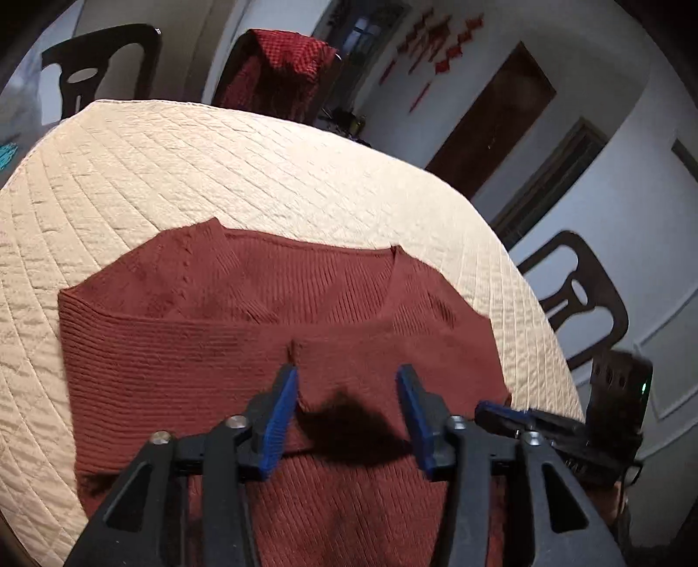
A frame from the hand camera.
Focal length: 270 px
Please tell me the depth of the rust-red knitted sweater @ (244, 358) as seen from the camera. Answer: 14.6 cm
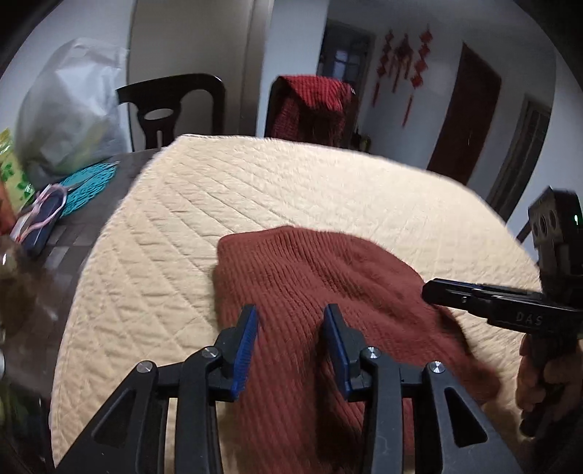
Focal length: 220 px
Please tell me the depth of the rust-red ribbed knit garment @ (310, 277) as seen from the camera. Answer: 16.4 cm
